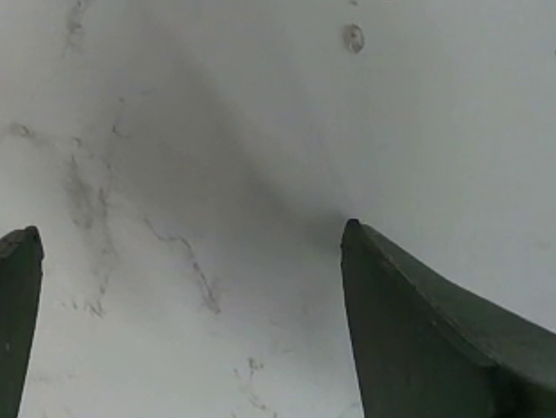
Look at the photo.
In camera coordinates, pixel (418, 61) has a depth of 137 millimeters.
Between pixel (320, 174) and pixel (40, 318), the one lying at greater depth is pixel (40, 318).
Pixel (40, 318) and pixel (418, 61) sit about 116 millimeters from each other.
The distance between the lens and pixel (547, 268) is 151 millimeters.
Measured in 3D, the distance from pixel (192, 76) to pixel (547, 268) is 83 millimeters.
